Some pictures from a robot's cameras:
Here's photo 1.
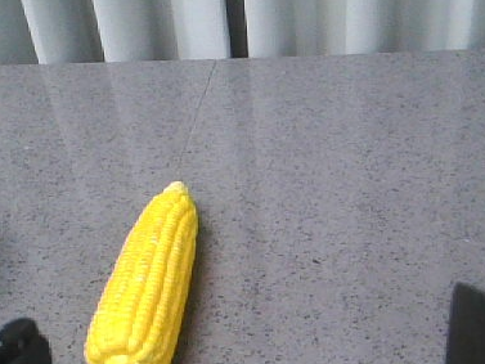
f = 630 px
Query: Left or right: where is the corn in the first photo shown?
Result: Left.
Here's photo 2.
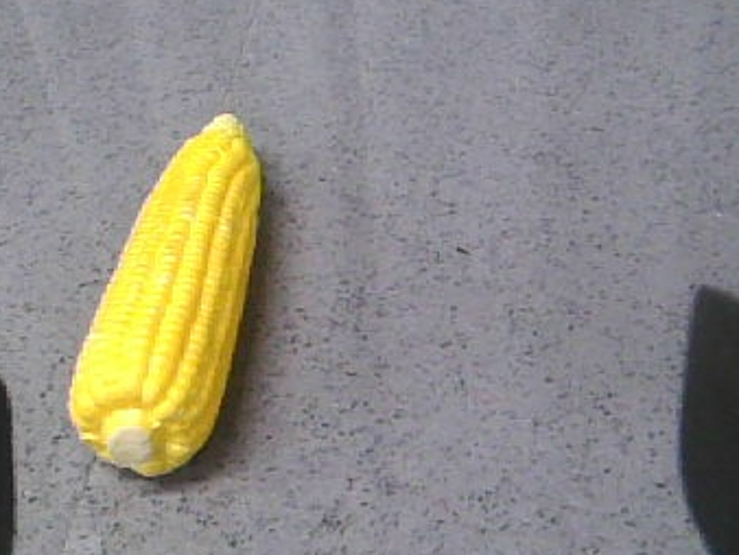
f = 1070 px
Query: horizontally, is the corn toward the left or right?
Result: Left.
